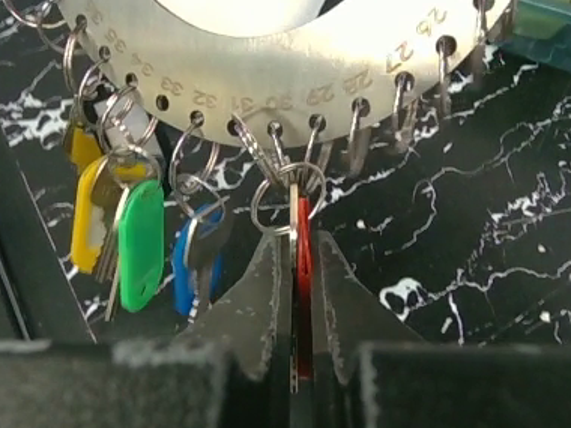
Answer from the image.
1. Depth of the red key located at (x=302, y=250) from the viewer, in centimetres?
12.0
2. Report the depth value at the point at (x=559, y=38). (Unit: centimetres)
43.9
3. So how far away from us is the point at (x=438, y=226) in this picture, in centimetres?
41.8
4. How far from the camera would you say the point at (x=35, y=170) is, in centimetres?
47.1
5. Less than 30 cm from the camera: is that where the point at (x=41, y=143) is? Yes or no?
No
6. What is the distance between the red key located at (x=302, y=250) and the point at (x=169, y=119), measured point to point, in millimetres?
56
